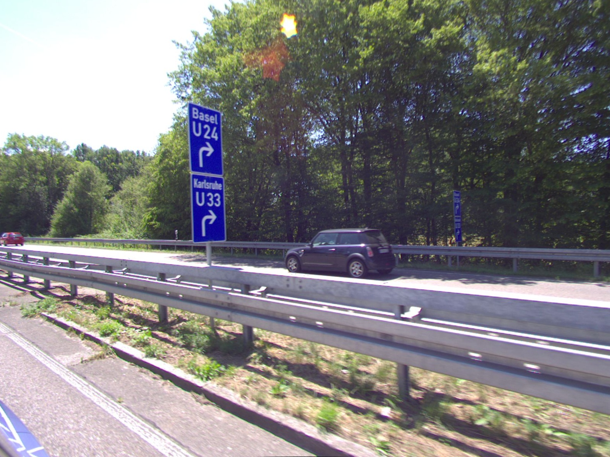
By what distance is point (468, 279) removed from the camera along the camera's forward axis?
1056 centimetres

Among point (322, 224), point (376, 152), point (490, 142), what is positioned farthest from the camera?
point (322, 224)

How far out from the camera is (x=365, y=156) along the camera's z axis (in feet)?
73.4

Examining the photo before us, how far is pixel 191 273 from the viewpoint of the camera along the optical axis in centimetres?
1308

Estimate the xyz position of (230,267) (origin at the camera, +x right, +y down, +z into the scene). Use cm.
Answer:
(-298, 151, 1519)

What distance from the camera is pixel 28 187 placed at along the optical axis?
6078 centimetres

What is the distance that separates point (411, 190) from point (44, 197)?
6396 cm

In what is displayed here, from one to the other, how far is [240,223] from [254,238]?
1.45m

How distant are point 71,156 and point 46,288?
63.2 meters

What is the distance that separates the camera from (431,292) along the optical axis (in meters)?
8.52

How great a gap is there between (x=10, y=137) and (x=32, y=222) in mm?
13462

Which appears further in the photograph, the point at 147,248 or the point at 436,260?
the point at 147,248

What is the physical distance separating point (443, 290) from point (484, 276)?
9.74ft

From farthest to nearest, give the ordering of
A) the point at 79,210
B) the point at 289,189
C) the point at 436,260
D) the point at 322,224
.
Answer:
the point at 79,210 → the point at 289,189 → the point at 322,224 → the point at 436,260

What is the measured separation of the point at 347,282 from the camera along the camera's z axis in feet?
33.7

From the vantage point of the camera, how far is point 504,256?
11744mm

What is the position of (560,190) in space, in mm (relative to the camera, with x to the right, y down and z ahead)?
(10147, -1471, 15061)

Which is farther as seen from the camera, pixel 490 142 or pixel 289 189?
pixel 289 189

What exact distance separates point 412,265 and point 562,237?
303 inches

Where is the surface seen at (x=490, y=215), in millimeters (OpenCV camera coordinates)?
(7138, -485, 14602)

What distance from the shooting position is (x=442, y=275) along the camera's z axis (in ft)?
30.0

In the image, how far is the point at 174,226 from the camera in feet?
92.4

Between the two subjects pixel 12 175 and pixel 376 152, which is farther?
pixel 12 175
